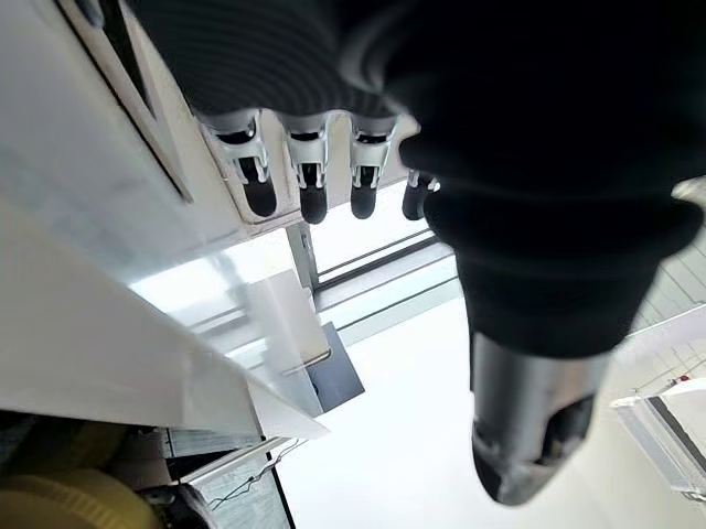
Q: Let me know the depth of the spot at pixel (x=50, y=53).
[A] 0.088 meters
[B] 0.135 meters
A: B
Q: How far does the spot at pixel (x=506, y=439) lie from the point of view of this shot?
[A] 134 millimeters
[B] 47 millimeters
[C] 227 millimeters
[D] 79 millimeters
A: D
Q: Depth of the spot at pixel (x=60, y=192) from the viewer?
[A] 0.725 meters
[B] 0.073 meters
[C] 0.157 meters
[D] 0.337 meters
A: B
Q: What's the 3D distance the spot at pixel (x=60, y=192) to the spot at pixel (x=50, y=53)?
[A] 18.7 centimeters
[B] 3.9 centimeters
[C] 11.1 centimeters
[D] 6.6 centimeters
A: C
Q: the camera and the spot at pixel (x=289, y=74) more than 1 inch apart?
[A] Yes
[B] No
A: A
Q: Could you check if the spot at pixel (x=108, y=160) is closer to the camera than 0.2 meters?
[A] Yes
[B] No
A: A
